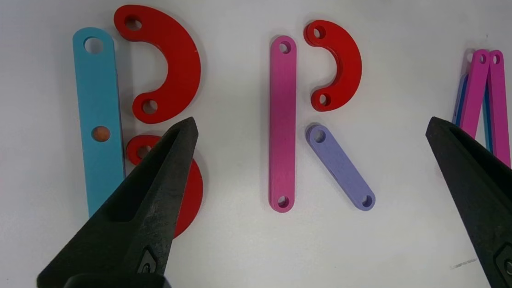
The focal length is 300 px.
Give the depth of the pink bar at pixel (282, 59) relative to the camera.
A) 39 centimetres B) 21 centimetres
B)
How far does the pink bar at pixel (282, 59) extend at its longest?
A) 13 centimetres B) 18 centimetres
A)
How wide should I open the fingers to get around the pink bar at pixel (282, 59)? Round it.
2 centimetres
